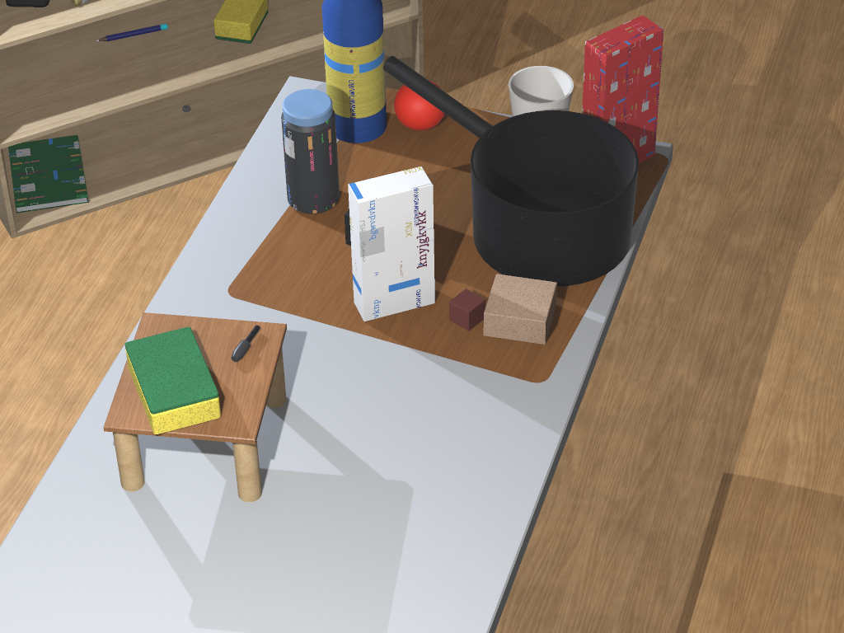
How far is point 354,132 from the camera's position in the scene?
9.033ft

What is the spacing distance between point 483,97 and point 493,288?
142.9 cm

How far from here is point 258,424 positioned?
2242 millimetres

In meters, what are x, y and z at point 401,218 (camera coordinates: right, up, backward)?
(-0.023, 0.111, -2.427)

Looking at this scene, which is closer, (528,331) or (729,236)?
(528,331)

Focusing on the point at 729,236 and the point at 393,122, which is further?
the point at 729,236

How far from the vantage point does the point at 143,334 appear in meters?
2.349

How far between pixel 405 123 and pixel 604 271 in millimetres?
369

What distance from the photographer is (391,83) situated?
153.52 inches

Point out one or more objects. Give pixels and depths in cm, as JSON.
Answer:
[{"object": "jar", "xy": [310, 151], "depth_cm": 258.6}, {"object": "box", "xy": [520, 309], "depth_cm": 246.8}]

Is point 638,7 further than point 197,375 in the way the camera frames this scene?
Yes

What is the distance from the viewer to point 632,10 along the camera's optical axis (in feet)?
13.376

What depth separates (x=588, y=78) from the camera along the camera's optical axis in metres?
2.616

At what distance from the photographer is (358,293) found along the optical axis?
2.498m

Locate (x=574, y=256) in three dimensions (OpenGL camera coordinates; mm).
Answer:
(179, 71, -2521)

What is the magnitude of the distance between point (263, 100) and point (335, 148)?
1281 millimetres

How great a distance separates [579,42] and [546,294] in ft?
5.245

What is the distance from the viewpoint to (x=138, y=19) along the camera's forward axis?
12.258ft
